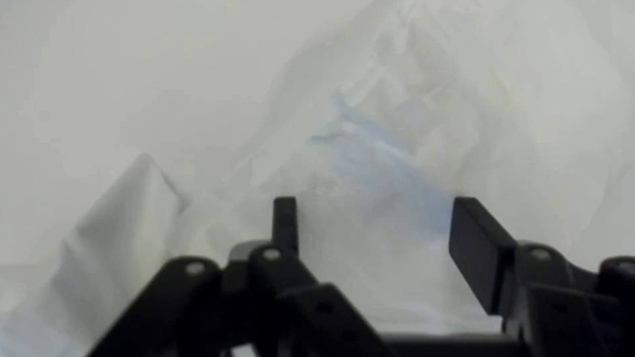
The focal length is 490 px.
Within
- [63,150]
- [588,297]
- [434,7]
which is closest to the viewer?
[588,297]

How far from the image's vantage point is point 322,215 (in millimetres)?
187

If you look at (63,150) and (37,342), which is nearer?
(37,342)

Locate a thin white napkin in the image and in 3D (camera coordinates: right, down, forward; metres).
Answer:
[541, 103], at (0.089, -0.030, 0.202)

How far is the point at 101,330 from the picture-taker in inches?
5.28

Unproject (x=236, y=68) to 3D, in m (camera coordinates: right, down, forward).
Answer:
(-0.031, -0.042, 0.186)

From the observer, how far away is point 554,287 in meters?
0.108

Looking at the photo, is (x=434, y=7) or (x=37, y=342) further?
(x=434, y=7)

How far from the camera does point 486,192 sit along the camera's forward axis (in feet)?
0.649

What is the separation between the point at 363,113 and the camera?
190 mm

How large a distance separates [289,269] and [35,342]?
7.1 centimetres

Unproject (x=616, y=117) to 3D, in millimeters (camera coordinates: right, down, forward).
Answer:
(120, -24, 205)

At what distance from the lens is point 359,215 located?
0.618ft

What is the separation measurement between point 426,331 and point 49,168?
15.5 centimetres

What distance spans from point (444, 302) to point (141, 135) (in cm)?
13.2

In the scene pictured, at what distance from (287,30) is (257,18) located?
0.012 meters

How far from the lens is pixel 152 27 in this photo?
181 millimetres

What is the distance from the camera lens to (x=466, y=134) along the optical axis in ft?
0.648
